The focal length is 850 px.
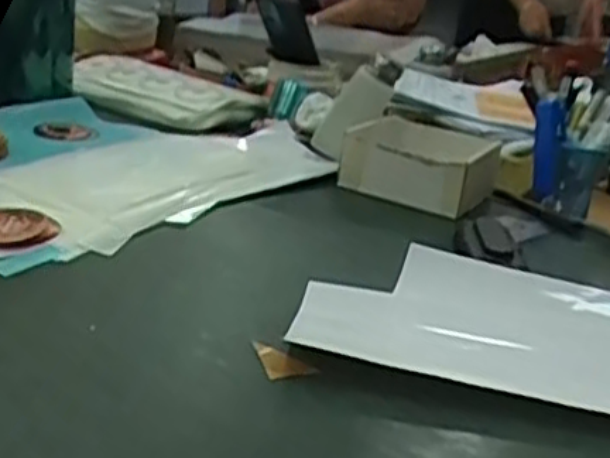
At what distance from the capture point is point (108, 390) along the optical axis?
490 millimetres

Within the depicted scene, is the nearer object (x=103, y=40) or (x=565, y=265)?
(x=565, y=265)

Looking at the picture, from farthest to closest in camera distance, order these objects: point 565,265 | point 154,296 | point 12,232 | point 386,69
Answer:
point 386,69 → point 565,265 → point 12,232 → point 154,296

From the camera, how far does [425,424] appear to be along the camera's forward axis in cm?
49.8

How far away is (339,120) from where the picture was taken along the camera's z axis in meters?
0.917

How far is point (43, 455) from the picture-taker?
43.0 cm

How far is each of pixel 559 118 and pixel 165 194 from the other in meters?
0.416

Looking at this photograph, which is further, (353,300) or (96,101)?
(96,101)

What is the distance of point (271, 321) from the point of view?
0.585 metres

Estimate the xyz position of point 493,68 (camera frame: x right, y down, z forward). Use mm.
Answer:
(311, -264, 1408)

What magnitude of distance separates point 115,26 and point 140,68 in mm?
1547

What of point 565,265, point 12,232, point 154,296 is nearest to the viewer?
point 154,296

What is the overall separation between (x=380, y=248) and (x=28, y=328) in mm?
293

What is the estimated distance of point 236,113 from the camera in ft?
3.357

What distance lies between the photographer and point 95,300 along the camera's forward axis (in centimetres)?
58.2

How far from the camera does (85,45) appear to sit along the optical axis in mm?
2649

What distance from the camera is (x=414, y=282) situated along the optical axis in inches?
25.57

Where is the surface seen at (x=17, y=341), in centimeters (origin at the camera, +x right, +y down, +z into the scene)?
(-17.6, 6.9, 52.1)

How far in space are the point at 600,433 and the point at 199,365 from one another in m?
0.245

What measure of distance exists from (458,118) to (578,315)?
0.439 meters

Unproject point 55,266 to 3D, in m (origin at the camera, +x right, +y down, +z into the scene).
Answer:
(-0.186, 0.028, 0.635)

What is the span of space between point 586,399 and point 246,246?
289mm

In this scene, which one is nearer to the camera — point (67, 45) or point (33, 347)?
point (33, 347)
